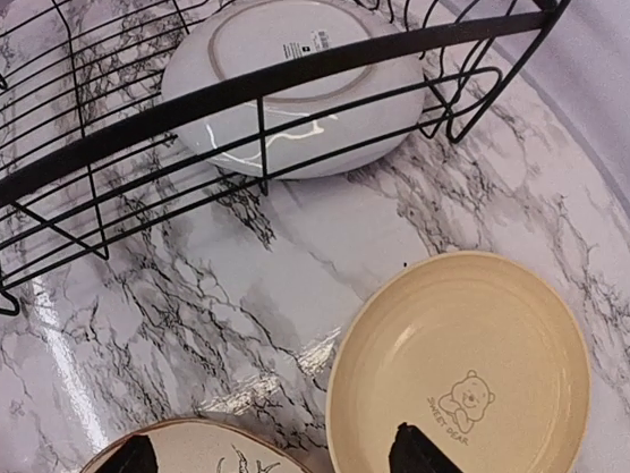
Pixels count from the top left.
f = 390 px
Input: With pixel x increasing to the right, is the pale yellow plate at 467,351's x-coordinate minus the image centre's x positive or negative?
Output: positive
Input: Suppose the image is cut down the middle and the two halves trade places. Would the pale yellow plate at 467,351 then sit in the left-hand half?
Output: yes
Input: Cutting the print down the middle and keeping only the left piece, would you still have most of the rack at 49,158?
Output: yes
